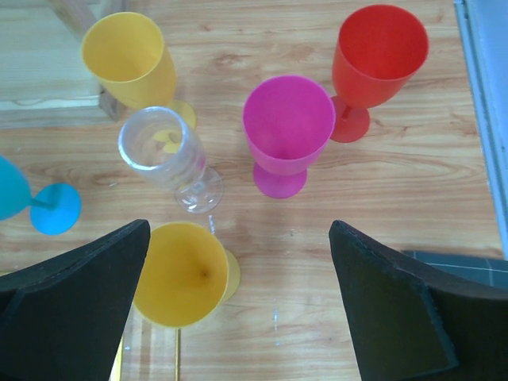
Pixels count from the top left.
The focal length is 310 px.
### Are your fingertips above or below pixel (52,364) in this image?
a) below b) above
b

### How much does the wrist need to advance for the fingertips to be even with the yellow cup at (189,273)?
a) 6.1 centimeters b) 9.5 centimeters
a

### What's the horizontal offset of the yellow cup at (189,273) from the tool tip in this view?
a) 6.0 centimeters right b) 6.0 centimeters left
b

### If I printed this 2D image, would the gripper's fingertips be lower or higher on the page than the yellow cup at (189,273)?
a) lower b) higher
b

